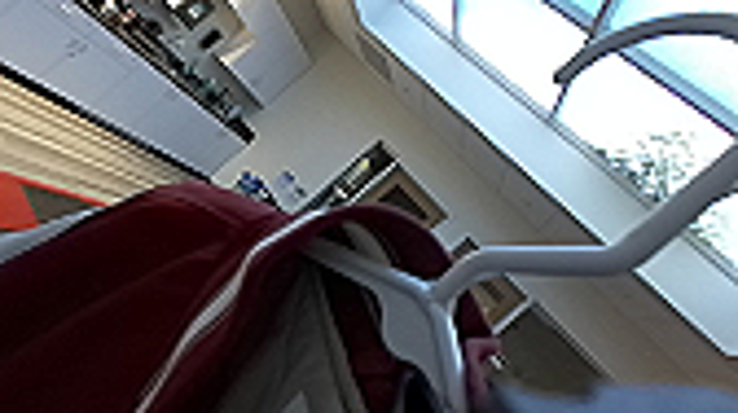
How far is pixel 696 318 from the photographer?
286.0 cm

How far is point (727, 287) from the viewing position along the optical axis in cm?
288.8

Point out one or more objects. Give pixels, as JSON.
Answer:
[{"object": "white hanger", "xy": [441, 314]}]

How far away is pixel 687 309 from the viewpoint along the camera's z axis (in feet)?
9.456
